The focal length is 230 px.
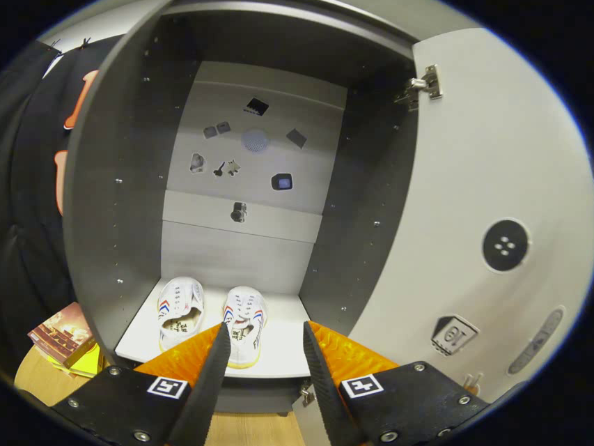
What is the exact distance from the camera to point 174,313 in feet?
0.95

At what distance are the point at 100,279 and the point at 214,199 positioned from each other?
0.29 metres

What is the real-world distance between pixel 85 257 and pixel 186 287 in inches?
8.83

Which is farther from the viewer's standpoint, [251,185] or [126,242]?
[251,185]

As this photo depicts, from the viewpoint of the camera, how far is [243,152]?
0.44 m

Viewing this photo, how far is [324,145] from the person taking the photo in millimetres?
480

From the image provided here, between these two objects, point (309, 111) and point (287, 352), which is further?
point (309, 111)

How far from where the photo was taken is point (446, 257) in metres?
0.17

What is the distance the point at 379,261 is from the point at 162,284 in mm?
428

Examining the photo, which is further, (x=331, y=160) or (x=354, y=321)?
(x=331, y=160)

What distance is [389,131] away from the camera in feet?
0.94

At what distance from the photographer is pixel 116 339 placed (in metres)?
0.20

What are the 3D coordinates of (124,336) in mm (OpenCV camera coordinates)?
(-252, 194, 225)

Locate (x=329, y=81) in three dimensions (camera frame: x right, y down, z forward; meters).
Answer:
(0.091, -0.389, 0.446)

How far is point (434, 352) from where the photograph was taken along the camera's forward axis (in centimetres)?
14.1

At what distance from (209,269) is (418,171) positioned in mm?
452

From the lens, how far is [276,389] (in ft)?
1.24
